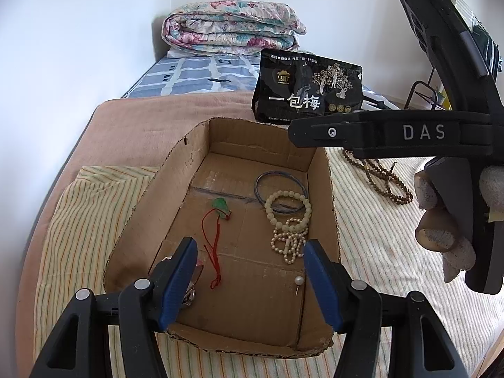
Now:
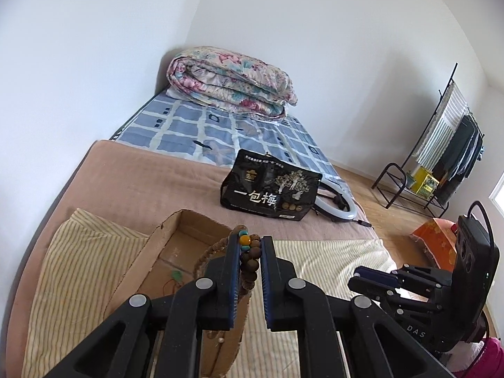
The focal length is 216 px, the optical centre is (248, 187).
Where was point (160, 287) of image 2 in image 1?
[198, 223]
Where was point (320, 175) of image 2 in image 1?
[360, 69]
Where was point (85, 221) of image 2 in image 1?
[93, 175]
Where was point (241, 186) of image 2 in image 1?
[276, 95]
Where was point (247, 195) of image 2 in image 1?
[285, 100]
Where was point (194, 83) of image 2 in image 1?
[194, 36]
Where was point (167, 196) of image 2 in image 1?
[190, 126]
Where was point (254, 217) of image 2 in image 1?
hidden
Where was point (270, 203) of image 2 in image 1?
[314, 107]
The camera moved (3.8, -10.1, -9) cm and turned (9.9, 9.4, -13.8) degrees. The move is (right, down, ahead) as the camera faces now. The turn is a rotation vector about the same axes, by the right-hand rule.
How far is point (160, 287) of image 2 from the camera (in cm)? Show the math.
Same point in image 1: (198, 223)
Lens distortion: too large to triangulate
Depth by eye: about 30.1 cm
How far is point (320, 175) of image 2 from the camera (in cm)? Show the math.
Same point in image 1: (360, 69)
Lens distortion: too large to triangulate
Depth by eye: about 53.3 cm
